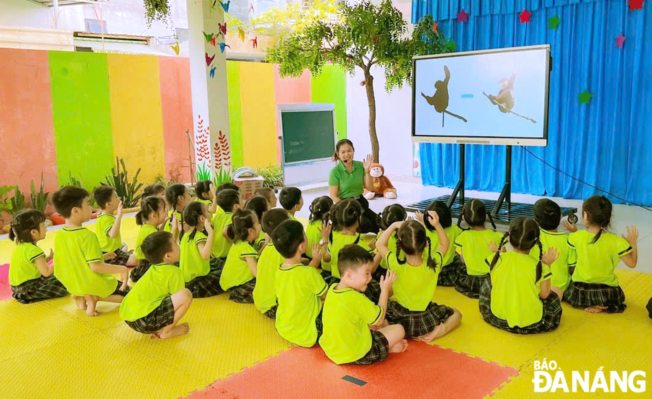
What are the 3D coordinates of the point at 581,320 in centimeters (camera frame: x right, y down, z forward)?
(146, 69, 319)

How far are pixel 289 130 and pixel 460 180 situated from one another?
272 cm

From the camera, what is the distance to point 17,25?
10719 mm

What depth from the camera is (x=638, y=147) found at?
20.6 feet

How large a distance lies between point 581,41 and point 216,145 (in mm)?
4497

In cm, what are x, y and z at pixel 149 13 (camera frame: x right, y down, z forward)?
(-203, -214, 643)

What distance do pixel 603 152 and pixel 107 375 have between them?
19.6ft

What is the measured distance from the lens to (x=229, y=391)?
2533mm

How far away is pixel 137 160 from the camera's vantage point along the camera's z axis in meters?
7.56

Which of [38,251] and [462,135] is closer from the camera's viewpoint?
[38,251]

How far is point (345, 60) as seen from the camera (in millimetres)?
7160

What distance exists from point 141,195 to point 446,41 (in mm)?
4485

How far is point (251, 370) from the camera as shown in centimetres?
272

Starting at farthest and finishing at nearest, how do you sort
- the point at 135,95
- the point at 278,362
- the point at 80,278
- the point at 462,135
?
the point at 135,95
the point at 462,135
the point at 80,278
the point at 278,362

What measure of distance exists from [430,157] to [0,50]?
5.69m

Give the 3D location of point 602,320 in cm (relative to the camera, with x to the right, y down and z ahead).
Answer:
(158, 69, 320)

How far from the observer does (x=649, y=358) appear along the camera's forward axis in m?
2.71

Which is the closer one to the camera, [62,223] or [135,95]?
[62,223]

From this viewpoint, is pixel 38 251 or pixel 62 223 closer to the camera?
pixel 38 251

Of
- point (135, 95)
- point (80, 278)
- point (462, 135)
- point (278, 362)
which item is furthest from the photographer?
point (135, 95)

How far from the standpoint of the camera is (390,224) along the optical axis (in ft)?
12.2

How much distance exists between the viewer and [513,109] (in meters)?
5.64

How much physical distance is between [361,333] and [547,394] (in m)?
0.84
